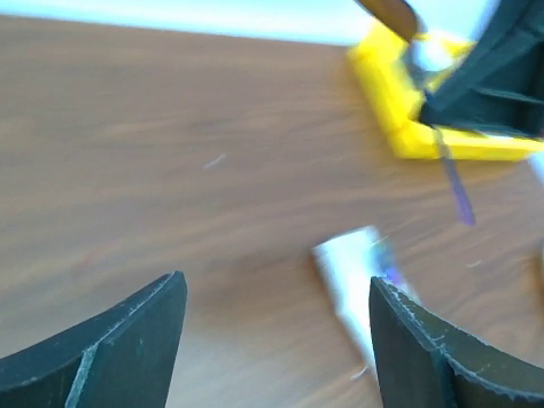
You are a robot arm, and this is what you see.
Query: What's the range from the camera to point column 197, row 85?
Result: 55.4 centimeters
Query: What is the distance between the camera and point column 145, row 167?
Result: 46.3 centimeters
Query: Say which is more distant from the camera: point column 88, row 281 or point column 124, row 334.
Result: Point column 88, row 281
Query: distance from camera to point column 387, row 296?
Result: 11.8 centimeters
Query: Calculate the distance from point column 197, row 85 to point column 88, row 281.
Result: 27.8 centimeters
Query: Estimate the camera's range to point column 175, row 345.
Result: 13.8 centimeters
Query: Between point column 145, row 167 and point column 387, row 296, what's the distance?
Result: 38.4 centimeters
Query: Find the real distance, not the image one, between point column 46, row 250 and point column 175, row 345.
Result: 28.7 centimeters
